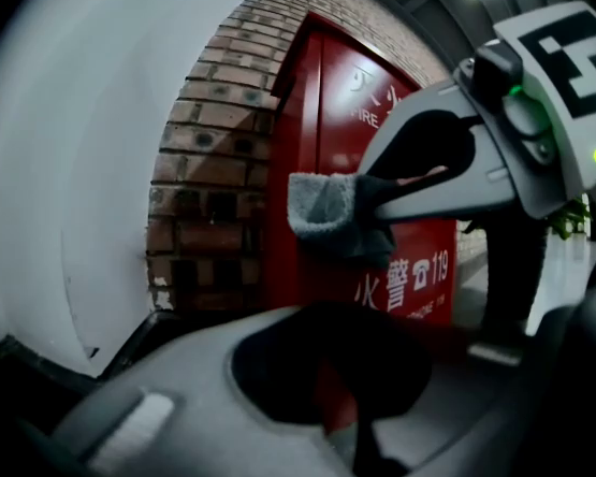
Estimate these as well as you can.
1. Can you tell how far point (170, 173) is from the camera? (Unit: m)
0.241 m
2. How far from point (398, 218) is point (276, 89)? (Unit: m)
0.345 m
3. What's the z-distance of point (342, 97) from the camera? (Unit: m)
0.126 m
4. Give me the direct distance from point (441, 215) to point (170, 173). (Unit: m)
0.370 m
